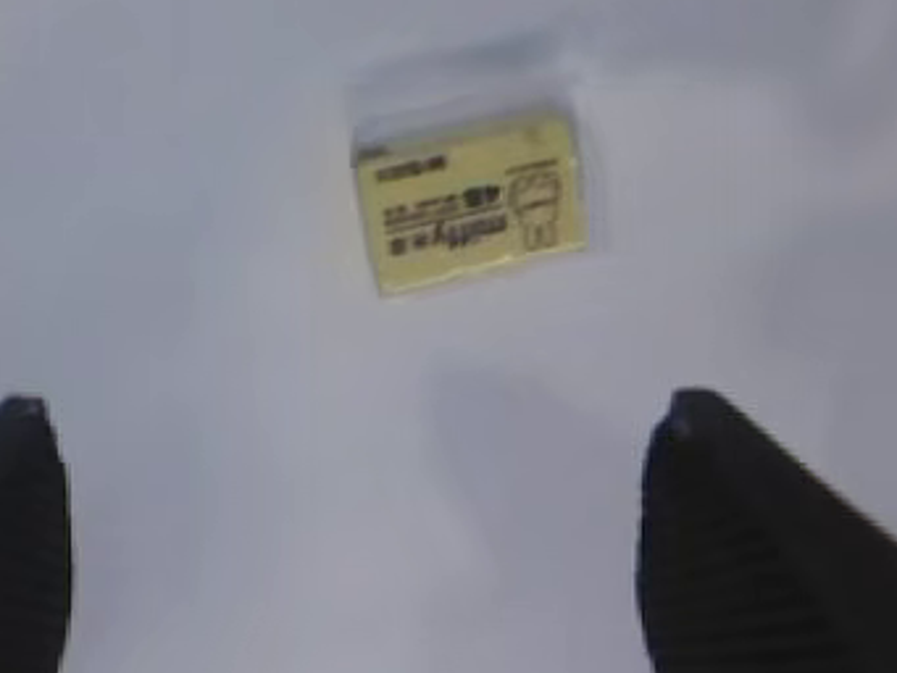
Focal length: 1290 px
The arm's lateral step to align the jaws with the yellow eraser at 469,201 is 1.9 centimeters to the right.
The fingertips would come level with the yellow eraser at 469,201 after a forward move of 6.9 centimeters.
